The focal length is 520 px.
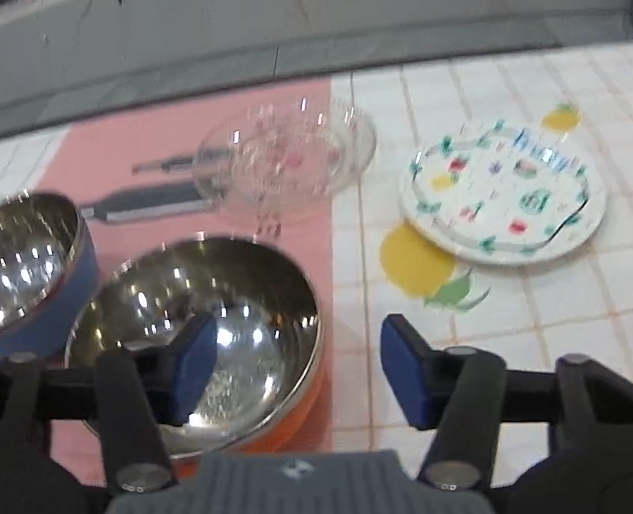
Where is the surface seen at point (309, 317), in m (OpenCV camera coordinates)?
(-0.003, 0.027, 0.239)

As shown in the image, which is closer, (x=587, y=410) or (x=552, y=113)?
(x=587, y=410)

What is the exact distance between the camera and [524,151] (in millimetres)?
371

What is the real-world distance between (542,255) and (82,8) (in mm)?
1534

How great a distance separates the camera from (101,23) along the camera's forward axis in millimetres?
1390

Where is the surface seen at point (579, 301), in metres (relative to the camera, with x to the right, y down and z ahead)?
(0.157, 0.030, 0.287)

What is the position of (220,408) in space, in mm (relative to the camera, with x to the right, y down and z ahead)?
(-48, 78, 258)

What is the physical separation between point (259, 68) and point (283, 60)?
7.1 cm

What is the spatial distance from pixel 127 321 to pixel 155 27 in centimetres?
139.6

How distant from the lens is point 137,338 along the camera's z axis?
26.8cm

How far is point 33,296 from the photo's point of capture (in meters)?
0.33

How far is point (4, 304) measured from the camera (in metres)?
0.32

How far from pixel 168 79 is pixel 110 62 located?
23.6 cm

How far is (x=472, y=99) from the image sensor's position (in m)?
0.44

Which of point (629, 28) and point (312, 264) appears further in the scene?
point (629, 28)

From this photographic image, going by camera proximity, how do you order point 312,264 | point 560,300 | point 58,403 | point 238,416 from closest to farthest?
point 58,403
point 238,416
point 560,300
point 312,264

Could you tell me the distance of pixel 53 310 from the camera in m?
0.28

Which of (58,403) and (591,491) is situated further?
(58,403)

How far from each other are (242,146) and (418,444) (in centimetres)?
29.3

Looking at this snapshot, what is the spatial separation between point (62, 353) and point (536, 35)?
1404mm

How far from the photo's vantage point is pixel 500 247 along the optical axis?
31.4 cm

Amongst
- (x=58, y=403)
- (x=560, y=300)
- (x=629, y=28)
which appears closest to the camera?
(x=58, y=403)

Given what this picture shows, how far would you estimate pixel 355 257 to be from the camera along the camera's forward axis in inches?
13.57
